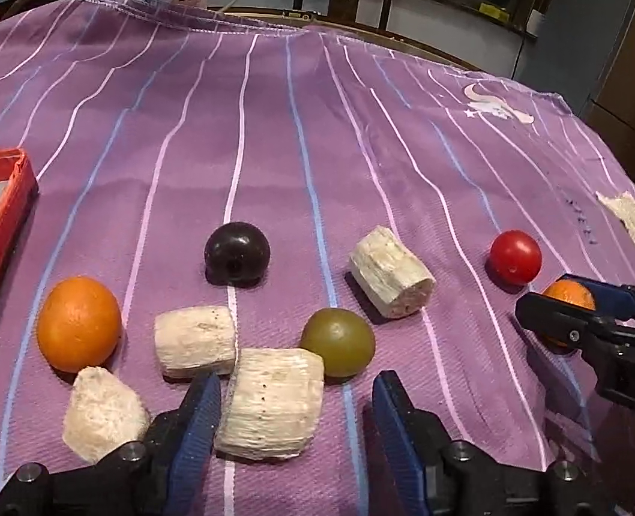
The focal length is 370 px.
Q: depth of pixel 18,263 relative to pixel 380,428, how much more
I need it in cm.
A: 3.3 centimeters
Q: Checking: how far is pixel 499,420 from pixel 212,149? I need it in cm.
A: 21.6 centimeters
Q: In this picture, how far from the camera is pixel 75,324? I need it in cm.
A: 10.0 centimeters
